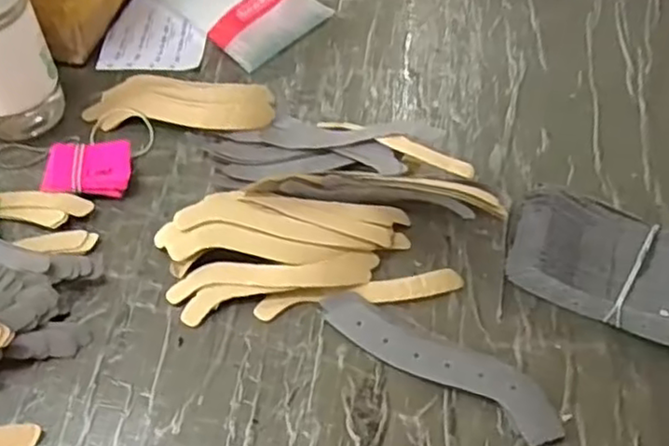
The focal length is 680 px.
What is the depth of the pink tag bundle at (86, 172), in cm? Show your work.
Endpoints: (45, 163), (132, 171)
Physical size ~ 7.2 cm
Size in the image = sqrt((132 - 45)**2 + (171 - 163)**2) = 87 px
Depth = focal length * physical size / size in the image = 680 * 7.2 / 87 = 56.3 cm
